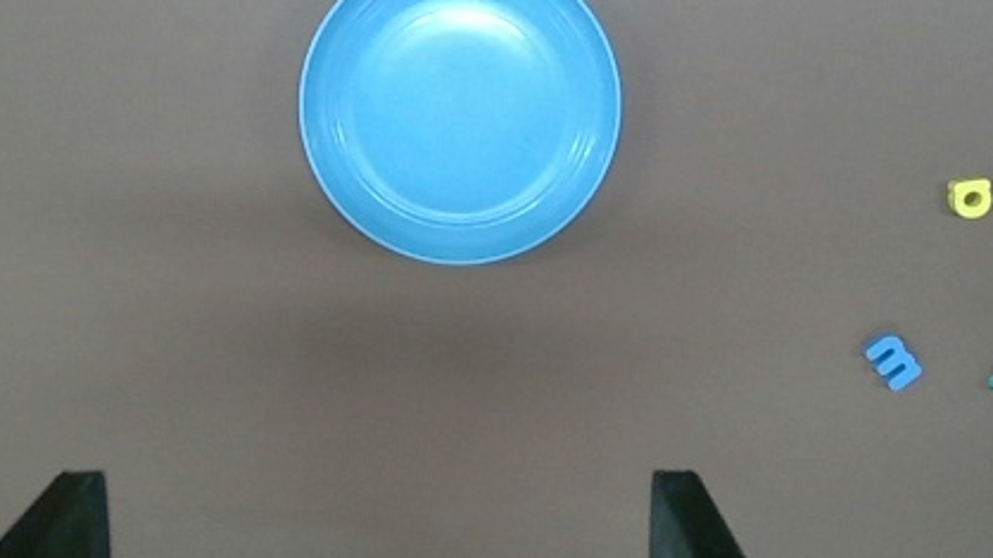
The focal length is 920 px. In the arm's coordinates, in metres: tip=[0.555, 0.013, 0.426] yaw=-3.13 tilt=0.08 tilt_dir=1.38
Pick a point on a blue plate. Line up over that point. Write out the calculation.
Blue plate: at (457, 105)
Going straight down, the gripper lands at: (434, 130)
Gap right in the picture ~ 0.015 m
Gap up in the picture ~ 0.015 m
Picture right, in the arm's axes = (cos(yaw), sin(yaw)) = (cos(-3.13), sin(-3.13)) = (-1.000, -0.012)
Picture up, in the arm's axes = (-sin(yaw), cos(yaw)) = (0.012, -1.000)
Move = gap right * picture right + gap up * picture up = 0.015 * (-1.000, -0.012) + 0.015 * (0.012, -1.000) = (-0.015, -0.015) m
Goal = tip + move = (0.555, 0.013) + (-0.015, -0.015) = (0.540, -0.002) m
Length of the move = sqrt((-0.015)**2 + (-0.015)**2) = 0.021 m
Already lined up (within 0.02 m)? 0.021 >= 0.02, so no
